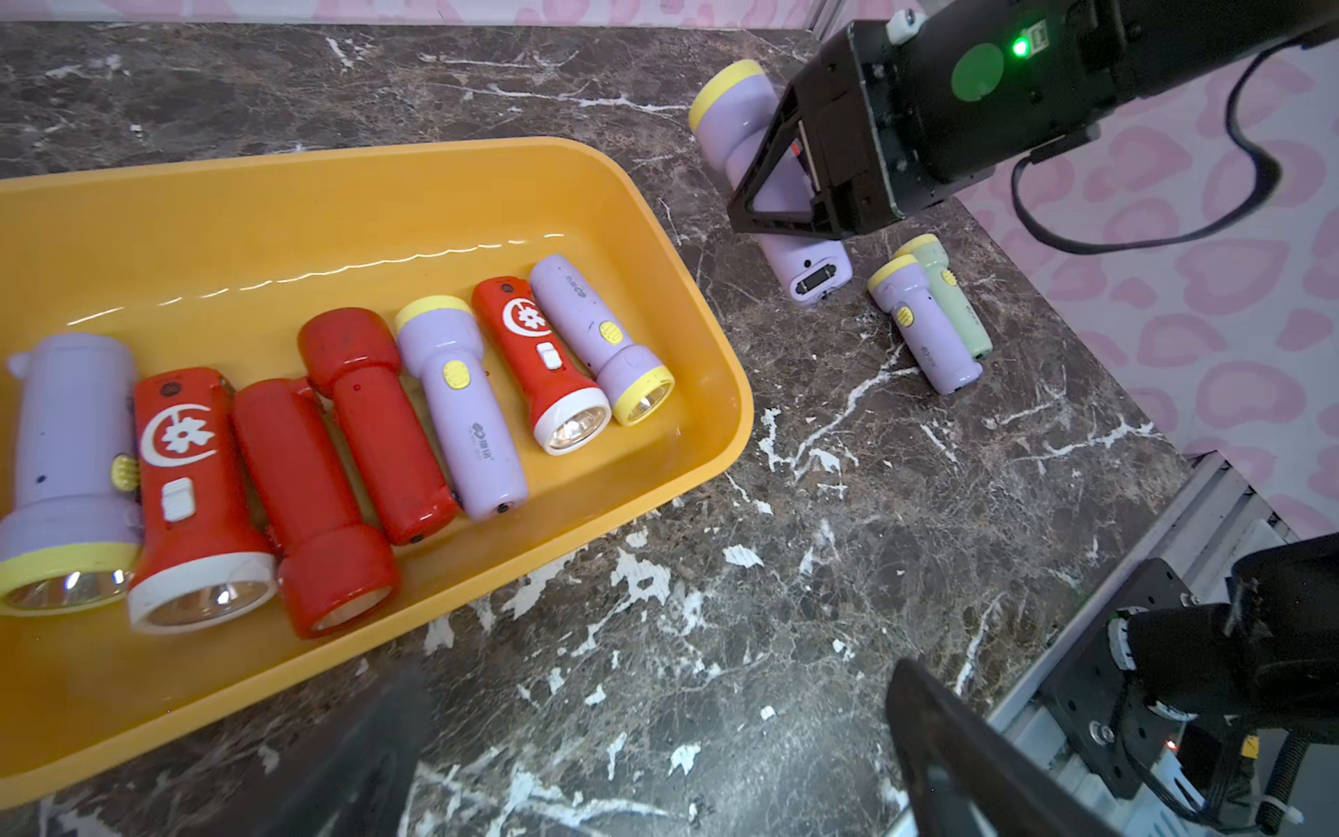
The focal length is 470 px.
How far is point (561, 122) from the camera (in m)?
0.444
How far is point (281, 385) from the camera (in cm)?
23.9
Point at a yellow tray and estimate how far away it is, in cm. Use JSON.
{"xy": [188, 259], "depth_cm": 26.3}
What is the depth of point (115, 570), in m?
0.195
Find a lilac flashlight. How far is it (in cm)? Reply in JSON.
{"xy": [439, 338], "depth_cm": 26.2}
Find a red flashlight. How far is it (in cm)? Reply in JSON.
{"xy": [346, 344], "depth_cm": 24.5}
